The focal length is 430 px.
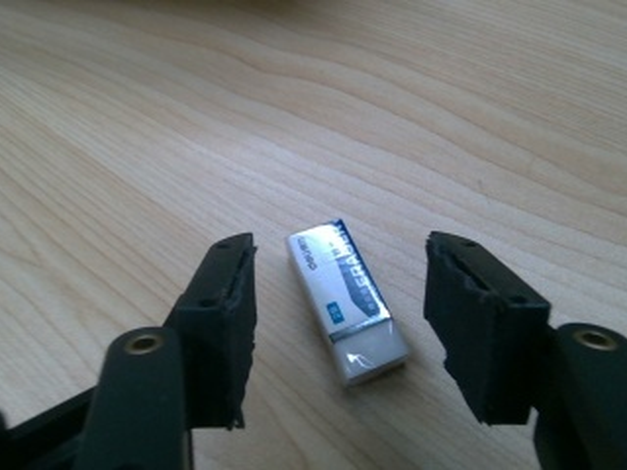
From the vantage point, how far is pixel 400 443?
107 millimetres

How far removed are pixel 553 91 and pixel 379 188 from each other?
8.2 centimetres

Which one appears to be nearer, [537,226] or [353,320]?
[353,320]

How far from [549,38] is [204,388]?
190 millimetres

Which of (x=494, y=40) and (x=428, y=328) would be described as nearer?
(x=428, y=328)

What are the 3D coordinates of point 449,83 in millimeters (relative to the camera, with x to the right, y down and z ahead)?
(53, -59, 165)

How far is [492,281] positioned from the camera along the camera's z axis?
7.5cm

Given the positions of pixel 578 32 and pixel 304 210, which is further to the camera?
pixel 578 32

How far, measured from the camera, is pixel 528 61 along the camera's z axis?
0.170m

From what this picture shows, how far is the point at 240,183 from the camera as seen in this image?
0.478ft

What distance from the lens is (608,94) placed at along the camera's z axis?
16.0 centimetres

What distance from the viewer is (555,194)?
0.140m

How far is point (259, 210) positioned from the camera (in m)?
0.140

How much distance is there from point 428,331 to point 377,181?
5.3 centimetres

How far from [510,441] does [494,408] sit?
43 millimetres

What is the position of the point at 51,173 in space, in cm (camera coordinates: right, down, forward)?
(-9.4, -2.2, 15.0)

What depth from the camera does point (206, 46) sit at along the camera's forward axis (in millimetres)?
180

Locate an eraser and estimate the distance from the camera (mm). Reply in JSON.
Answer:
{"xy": [345, 298], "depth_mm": 113}
